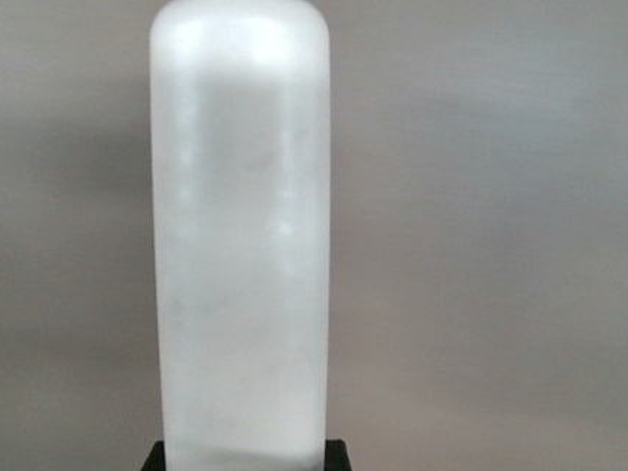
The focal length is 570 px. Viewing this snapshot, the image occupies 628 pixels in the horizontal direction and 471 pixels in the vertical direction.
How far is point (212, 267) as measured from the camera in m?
0.10

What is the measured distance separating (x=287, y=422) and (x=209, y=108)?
6.3 cm

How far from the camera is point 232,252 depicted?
104mm

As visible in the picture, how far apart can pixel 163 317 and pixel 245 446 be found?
3.2cm

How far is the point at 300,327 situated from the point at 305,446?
28 mm

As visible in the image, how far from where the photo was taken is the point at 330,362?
0.854 ft

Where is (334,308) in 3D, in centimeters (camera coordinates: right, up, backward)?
(0.9, -3.3, -25.6)

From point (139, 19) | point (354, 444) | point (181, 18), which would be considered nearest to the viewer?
point (181, 18)

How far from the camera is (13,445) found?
27.9cm

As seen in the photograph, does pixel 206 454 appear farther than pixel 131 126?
No

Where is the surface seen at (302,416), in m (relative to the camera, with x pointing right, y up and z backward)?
(-0.002, -0.037, -0.115)

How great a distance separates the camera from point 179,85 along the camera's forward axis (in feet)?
0.33

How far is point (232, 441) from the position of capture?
11.3 centimetres

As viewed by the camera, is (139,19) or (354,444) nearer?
(139,19)

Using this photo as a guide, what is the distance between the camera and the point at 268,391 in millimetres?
110

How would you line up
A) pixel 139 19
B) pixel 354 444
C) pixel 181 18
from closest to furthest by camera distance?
pixel 181 18
pixel 139 19
pixel 354 444

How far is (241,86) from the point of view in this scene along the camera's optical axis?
0.332ft

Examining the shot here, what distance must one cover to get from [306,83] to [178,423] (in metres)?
0.07

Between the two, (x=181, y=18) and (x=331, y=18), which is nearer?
(x=181, y=18)

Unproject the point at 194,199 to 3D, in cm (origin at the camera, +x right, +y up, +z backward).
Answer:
(-2.2, 0.7, -10.3)

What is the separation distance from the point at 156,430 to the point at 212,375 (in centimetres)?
18.4

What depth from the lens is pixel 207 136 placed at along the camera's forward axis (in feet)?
0.33

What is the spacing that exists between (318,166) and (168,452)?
0.225ft
